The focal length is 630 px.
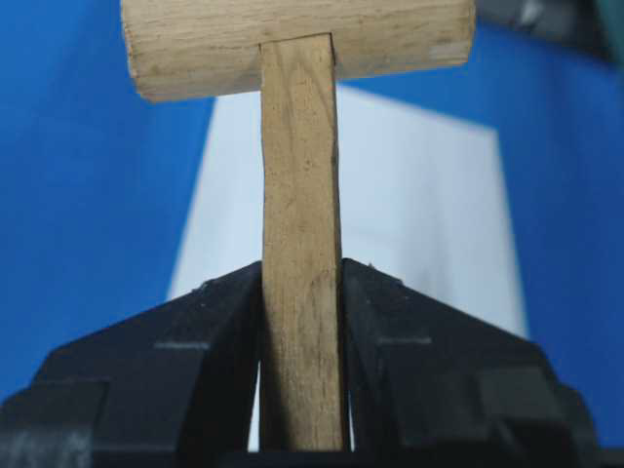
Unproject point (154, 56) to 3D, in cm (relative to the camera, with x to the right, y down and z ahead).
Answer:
(-3.9, -4.7, 15.9)

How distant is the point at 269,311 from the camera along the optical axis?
13.6 cm

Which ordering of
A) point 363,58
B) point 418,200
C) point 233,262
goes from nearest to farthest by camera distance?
point 363,58, point 233,262, point 418,200

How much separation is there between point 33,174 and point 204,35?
0.240 m

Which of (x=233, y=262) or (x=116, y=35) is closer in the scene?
(x=233, y=262)

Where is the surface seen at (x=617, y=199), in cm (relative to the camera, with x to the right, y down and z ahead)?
(25.7, -3.6, 52.5)

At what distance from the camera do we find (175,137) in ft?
1.342

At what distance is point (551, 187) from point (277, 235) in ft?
1.367

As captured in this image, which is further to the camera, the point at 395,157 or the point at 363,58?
the point at 395,157

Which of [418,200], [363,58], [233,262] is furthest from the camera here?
[418,200]

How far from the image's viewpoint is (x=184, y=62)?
0.524 feet

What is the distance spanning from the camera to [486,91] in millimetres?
550

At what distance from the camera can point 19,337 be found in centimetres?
30.3

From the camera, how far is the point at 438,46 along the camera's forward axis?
15.9 centimetres

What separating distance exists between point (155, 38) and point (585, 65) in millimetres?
571

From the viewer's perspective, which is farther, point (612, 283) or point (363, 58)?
point (612, 283)

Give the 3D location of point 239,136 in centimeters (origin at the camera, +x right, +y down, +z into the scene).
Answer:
(-4.6, -7.1, 42.2)

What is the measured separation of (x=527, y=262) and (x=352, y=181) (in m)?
0.137

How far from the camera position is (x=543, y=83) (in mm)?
587

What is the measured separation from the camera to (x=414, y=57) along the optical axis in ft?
0.526

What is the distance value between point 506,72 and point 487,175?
149mm

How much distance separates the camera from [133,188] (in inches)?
14.74
